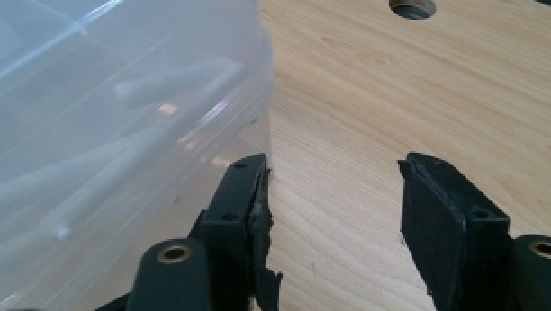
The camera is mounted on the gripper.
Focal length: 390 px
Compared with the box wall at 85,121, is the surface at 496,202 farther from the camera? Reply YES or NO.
YES.

